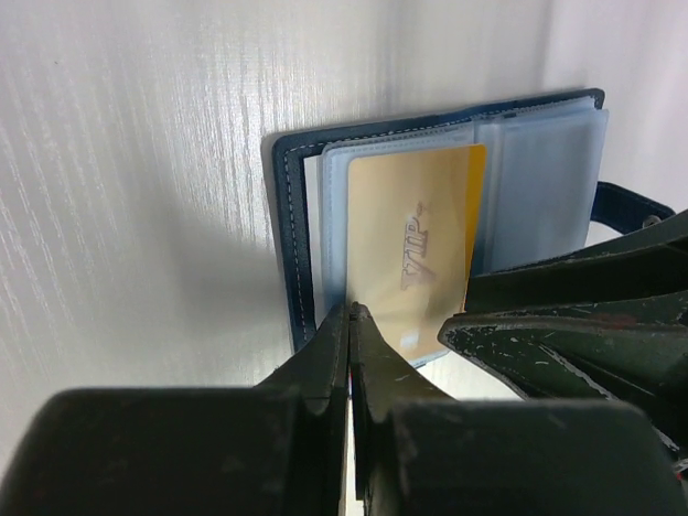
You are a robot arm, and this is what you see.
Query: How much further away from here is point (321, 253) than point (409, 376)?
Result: Something like 55 mm.
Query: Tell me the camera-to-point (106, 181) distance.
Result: Close to 103 mm.
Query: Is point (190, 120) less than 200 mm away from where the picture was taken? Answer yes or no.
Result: yes
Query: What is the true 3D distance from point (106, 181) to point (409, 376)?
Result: Approximately 83 mm.
